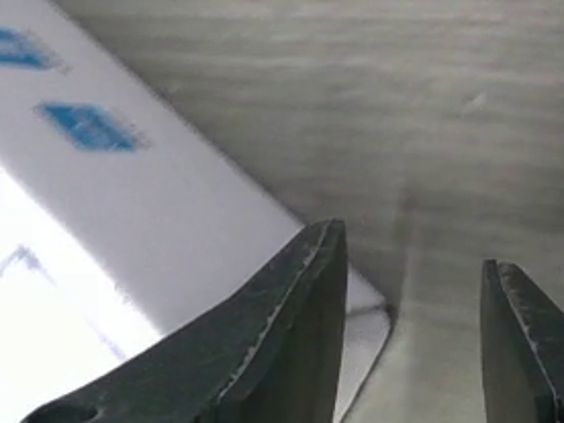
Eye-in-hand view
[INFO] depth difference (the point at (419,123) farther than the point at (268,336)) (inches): 2.4
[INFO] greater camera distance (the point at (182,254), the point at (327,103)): point at (327,103)
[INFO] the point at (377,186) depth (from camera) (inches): 6.9
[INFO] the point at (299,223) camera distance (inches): 7.3
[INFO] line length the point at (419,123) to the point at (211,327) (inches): 2.9
